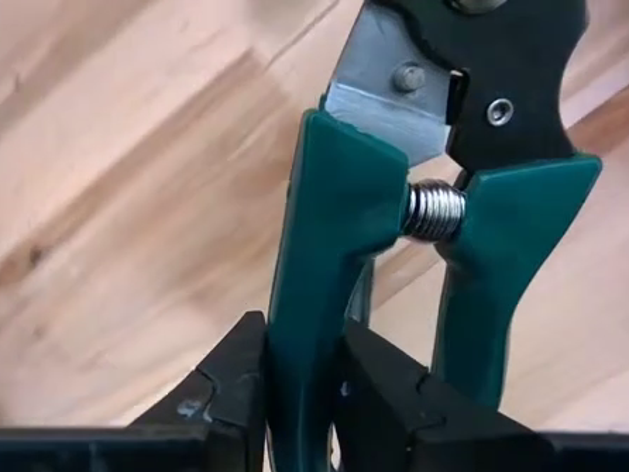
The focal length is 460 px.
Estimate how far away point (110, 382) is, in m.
0.206
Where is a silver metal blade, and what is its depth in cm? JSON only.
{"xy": [398, 114], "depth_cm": 8.3}
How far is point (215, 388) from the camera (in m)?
0.067
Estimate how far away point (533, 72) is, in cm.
8.0
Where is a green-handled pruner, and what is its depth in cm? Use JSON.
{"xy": [446, 83], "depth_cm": 8.1}
